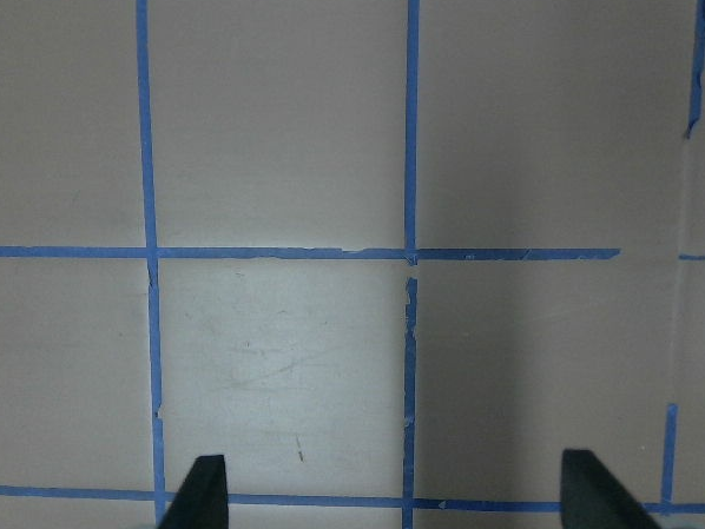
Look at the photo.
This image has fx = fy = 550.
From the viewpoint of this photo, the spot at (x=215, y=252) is 51 centimetres away.
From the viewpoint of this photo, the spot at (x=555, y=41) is 47 centimetres away.
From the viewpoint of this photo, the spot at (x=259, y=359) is 52 centimetres away.
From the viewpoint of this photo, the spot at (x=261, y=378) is 52 centimetres away.
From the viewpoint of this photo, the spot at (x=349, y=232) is 50 centimetres away.
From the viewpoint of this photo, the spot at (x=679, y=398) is 51 centimetres away.
